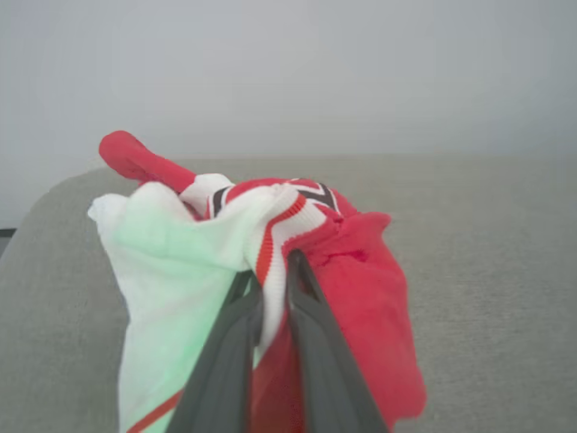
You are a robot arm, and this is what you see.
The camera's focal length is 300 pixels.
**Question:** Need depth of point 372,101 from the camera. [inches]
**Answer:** 15.9 inches

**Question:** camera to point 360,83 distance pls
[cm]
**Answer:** 38.1 centimetres

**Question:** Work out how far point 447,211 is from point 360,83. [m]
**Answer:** 0.204 metres

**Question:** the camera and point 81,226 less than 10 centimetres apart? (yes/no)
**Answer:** No

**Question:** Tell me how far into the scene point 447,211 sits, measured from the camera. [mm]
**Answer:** 279 millimetres

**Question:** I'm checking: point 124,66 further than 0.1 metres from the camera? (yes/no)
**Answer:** Yes

